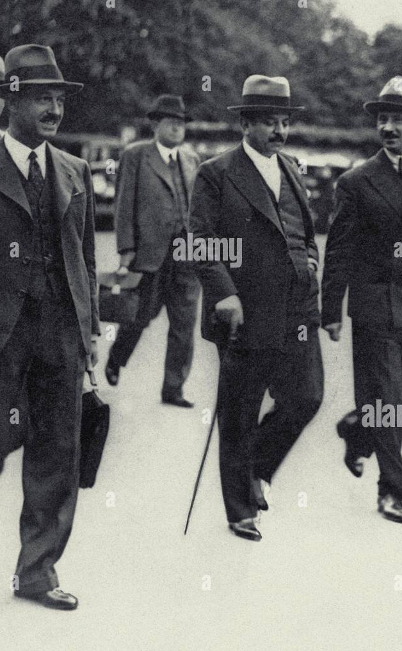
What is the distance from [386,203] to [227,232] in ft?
2.96

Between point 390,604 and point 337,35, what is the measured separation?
28.7 metres

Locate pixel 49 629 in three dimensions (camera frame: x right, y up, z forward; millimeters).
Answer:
(-542, -1088, 4580)

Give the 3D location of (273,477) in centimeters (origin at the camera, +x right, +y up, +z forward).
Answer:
(38, -80, 667)

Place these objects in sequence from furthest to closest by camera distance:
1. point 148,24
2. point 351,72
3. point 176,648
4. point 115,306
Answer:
point 351,72, point 148,24, point 115,306, point 176,648

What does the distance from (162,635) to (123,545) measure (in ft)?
3.58

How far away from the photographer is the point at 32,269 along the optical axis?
4.85m

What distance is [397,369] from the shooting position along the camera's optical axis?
6276mm

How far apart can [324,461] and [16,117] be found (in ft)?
10.4

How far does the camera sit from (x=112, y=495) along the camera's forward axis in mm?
6388

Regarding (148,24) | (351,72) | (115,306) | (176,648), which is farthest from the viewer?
(351,72)

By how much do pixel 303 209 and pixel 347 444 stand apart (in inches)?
55.8

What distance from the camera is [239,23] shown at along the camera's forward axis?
904 inches

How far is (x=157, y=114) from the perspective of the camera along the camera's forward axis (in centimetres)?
930

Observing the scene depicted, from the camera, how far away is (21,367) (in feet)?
16.1

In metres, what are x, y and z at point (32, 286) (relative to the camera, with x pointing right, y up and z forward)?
(-0.64, 0.15, 4.85)

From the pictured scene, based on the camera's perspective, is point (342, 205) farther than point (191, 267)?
No

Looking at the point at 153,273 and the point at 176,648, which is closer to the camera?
the point at 176,648

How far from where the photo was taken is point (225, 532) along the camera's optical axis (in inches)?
231

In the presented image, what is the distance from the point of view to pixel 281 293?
230 inches

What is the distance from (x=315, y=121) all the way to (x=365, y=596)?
36963 mm

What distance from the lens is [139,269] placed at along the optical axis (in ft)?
28.9

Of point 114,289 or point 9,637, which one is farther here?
point 114,289
